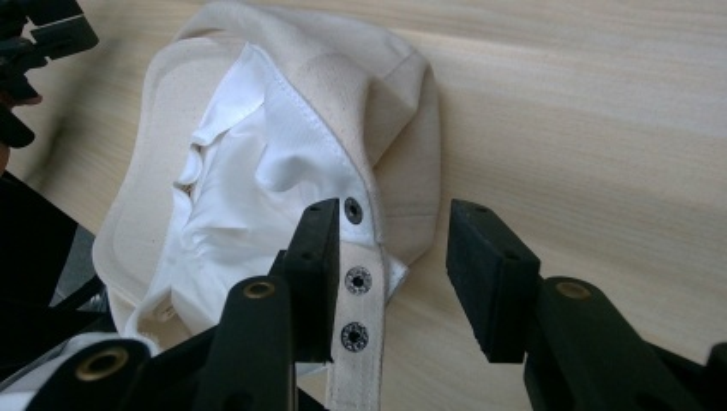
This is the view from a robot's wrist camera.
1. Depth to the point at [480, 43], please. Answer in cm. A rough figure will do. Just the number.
19
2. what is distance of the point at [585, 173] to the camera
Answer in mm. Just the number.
163
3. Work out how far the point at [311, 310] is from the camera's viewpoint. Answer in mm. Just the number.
74
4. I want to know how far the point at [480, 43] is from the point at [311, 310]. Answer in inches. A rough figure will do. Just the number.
7
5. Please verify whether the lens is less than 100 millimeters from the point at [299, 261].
yes
